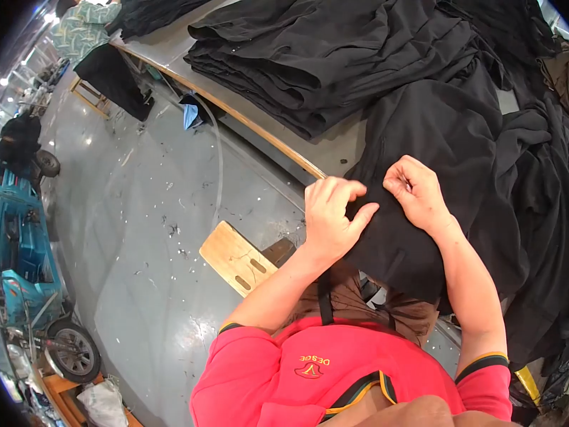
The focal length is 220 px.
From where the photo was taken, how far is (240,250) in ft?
1.960

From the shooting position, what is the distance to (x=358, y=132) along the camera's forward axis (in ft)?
1.062

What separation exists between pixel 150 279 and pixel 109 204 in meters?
0.700

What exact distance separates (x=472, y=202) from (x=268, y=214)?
98.8 cm

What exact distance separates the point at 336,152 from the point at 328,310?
0.302 metres

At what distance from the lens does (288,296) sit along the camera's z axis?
294mm

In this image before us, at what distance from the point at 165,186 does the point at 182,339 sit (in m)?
0.979

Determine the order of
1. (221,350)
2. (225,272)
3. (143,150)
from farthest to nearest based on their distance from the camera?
(143,150) → (225,272) → (221,350)

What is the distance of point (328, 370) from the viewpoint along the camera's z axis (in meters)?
0.186

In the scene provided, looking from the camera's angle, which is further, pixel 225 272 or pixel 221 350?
pixel 225 272

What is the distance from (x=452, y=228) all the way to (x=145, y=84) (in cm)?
223.2

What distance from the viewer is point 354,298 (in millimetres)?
472

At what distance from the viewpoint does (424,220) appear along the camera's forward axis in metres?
0.240

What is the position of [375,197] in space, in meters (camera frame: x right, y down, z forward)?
(0.127, -0.024, 0.286)

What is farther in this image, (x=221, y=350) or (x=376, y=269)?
(x=376, y=269)

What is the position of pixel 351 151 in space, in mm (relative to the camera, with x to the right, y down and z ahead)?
(103, -97, 319)

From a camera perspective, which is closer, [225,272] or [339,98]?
[339,98]

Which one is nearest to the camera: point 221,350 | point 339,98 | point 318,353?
point 318,353

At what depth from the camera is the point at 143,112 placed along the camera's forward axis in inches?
53.70

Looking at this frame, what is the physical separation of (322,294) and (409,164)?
31.8 cm

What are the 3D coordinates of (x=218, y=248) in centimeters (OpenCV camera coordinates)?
(-19.3, 10.1, 60.6)

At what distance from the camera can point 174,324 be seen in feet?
3.650

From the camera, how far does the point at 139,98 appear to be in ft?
4.283
